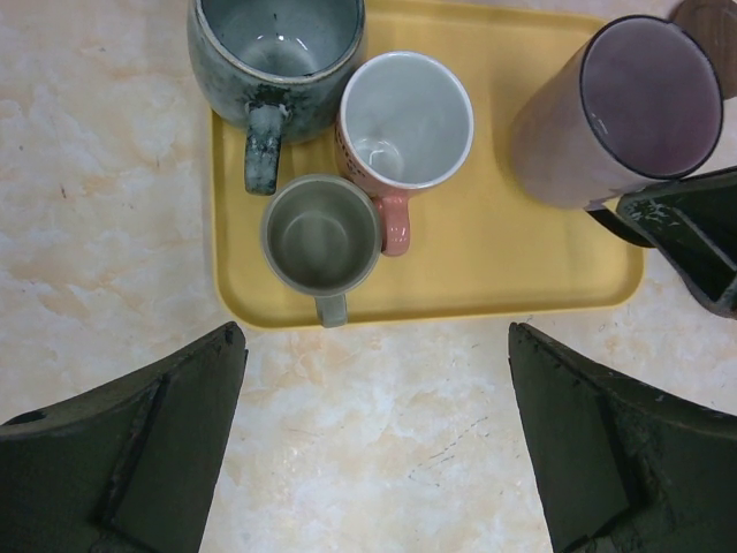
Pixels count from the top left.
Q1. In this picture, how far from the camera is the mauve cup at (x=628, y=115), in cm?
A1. 28.4 centimetres

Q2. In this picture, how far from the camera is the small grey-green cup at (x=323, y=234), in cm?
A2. 29.1 centimetres

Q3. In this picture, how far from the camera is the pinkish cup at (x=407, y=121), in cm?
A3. 27.1 centimetres

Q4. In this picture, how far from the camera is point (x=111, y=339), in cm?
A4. 26.7 centimetres

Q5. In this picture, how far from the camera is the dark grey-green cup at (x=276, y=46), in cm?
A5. 28.5 centimetres

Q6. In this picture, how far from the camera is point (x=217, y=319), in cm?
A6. 28.1 centimetres

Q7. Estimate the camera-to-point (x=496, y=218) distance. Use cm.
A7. 32.3 centimetres

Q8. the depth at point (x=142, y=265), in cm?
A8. 27.3 centimetres

